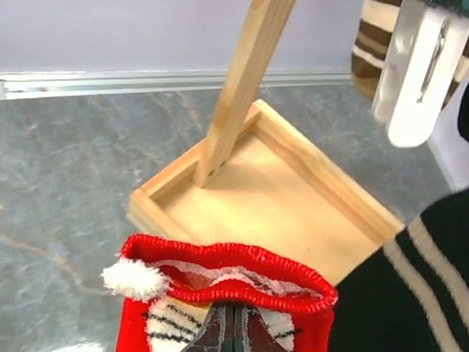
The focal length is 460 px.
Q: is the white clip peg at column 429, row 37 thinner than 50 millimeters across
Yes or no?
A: Yes
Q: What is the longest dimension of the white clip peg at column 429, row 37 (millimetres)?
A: It comes to about 39 millimeters.
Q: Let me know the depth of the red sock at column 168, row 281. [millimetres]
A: It's about 133 millimeters away.
